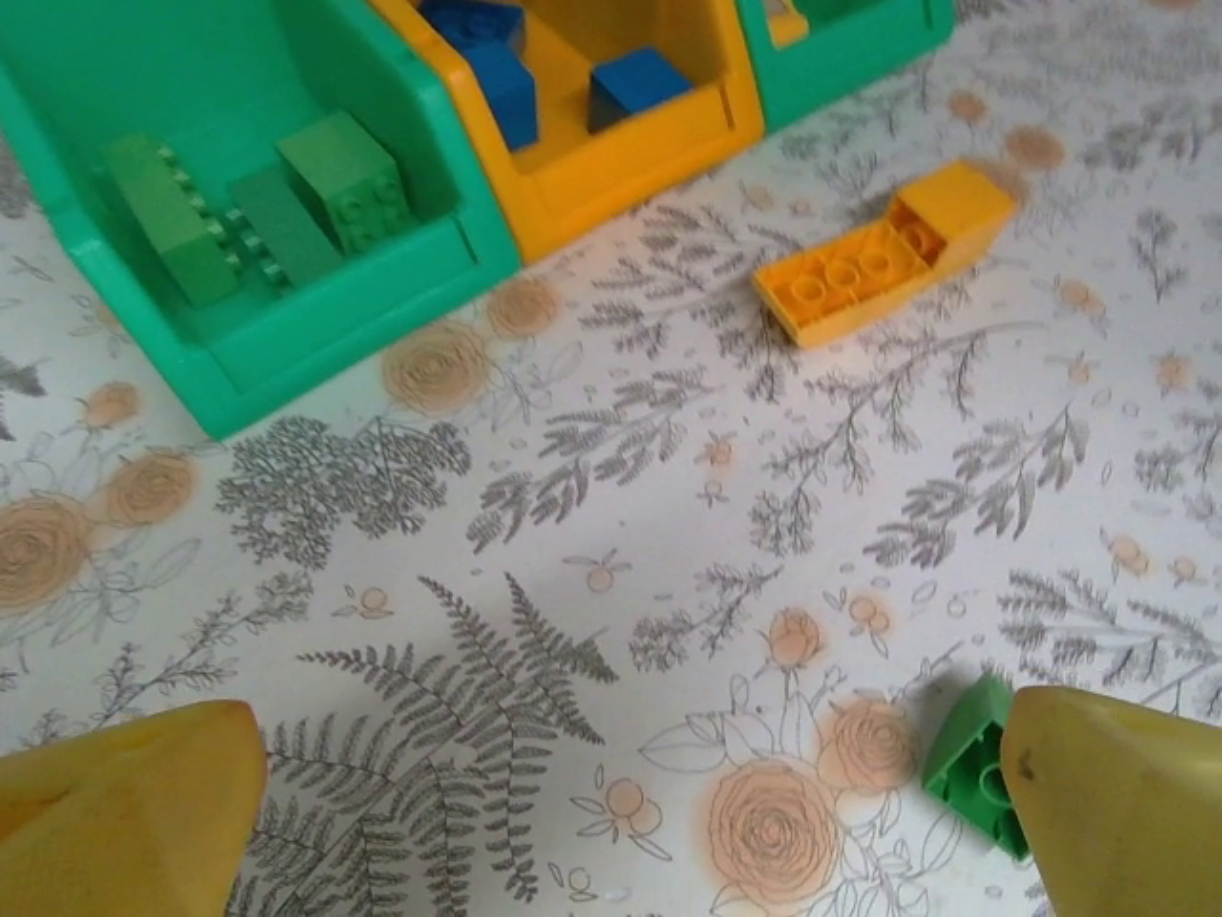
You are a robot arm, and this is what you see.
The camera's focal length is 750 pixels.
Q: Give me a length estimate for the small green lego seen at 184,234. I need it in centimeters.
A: 6.9 centimeters.
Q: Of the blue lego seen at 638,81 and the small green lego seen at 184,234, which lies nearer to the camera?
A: The small green lego.
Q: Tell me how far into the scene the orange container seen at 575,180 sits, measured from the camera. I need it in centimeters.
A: 27.2 centimeters.
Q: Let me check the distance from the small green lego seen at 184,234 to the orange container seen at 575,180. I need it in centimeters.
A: 14.1 centimeters.
